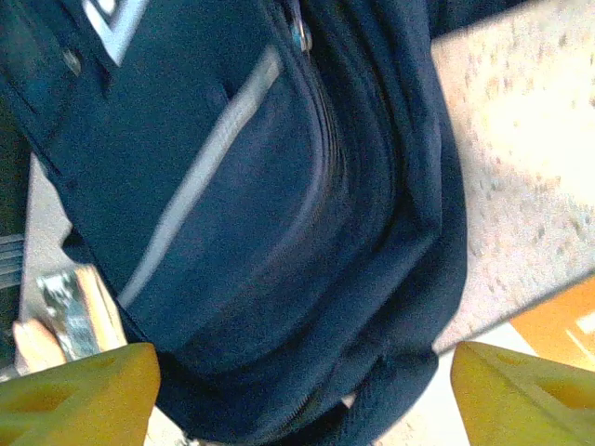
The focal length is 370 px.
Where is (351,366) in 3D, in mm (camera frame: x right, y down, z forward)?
(26, 69, 180)

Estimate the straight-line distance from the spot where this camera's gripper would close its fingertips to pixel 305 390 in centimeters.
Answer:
10.4

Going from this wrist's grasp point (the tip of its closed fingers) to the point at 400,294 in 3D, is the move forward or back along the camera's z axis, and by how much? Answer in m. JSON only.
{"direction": "forward", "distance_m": 0.079}

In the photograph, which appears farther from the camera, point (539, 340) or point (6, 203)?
point (6, 203)

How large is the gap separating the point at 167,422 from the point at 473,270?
37.6cm

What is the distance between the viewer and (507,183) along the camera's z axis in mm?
160

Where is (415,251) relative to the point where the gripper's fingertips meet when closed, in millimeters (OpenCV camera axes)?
(50, -24, 66)

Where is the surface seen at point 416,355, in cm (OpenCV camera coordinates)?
(5.8, 6.4, 18.0)

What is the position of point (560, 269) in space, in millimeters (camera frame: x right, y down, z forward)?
(113, 19, 155)

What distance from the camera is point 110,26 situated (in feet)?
0.724

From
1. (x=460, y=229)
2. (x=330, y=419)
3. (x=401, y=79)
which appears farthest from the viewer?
(x=330, y=419)

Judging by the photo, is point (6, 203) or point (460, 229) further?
point (6, 203)

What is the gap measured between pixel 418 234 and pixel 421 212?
0.010 m

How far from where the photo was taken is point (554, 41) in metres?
0.140

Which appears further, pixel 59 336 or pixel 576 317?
pixel 59 336

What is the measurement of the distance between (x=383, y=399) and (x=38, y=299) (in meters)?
0.603

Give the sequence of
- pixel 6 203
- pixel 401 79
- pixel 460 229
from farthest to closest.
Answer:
pixel 6 203 → pixel 460 229 → pixel 401 79

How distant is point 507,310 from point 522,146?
0.076 m

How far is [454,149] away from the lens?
16.3cm

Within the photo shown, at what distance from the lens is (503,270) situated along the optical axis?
0.169 metres

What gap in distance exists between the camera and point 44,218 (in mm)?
483

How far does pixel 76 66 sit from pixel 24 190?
34.8cm

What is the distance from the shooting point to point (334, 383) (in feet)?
0.602

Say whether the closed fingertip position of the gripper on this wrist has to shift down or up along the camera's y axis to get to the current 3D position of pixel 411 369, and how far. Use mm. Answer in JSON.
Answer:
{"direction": "down", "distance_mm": 35}

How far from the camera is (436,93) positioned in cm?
15.0

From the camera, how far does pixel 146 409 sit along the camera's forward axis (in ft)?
0.291

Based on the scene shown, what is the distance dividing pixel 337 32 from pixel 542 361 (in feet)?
0.437
